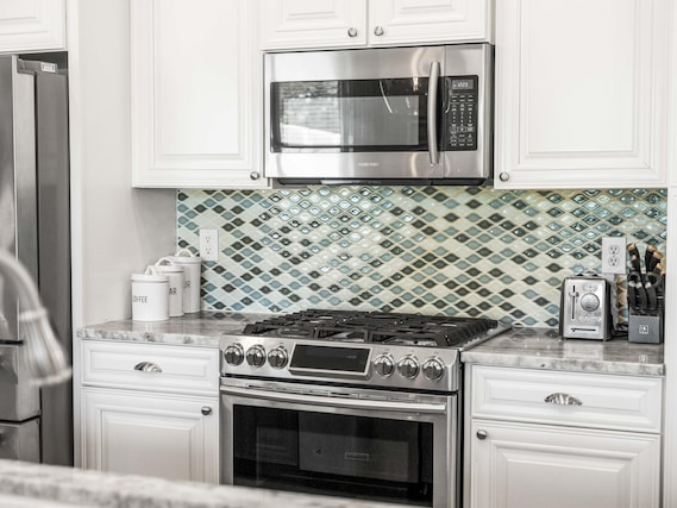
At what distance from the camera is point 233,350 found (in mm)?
3148

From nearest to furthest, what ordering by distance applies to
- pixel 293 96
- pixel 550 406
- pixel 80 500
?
pixel 80 500 < pixel 550 406 < pixel 293 96

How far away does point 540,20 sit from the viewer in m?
3.05

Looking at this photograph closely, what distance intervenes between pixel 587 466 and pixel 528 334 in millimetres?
608

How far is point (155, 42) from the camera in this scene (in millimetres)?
3585

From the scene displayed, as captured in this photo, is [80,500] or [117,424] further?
[117,424]

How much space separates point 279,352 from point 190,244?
1.06m

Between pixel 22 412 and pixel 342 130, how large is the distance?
4.78 ft

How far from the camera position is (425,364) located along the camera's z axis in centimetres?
288

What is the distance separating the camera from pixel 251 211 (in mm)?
3856

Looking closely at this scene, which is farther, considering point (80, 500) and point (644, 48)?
point (644, 48)

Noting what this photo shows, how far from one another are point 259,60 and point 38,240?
39.3 inches

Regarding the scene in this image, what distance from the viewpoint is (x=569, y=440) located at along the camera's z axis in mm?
2804

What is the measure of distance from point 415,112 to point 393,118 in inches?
3.2

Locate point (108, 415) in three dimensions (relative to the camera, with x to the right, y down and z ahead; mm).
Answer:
(-813, 573, 3404)

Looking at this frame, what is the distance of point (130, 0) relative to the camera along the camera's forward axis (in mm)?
3614

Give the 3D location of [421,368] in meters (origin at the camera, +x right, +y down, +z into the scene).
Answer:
(0.25, 0.34, 2.89)

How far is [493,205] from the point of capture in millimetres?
3486

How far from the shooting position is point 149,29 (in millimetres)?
3592

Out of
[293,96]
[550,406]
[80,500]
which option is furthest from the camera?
[293,96]

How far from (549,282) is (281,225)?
1078 millimetres

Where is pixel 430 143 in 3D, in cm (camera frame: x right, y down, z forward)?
(30, -37, 316)

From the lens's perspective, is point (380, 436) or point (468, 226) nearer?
point (380, 436)
